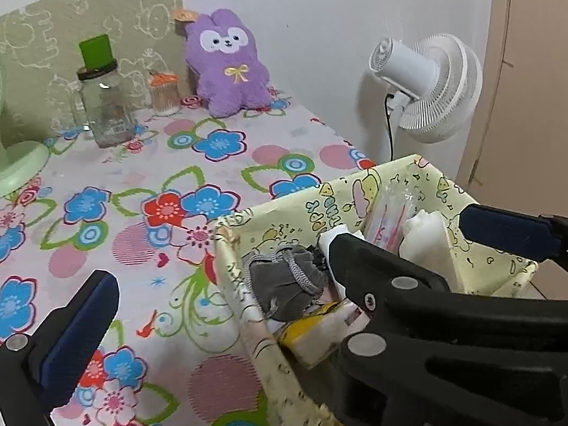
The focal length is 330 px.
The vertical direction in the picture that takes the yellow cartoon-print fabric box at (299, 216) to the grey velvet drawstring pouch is down.
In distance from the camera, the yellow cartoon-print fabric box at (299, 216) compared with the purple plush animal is closer.
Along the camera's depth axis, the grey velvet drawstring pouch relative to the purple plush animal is closer.
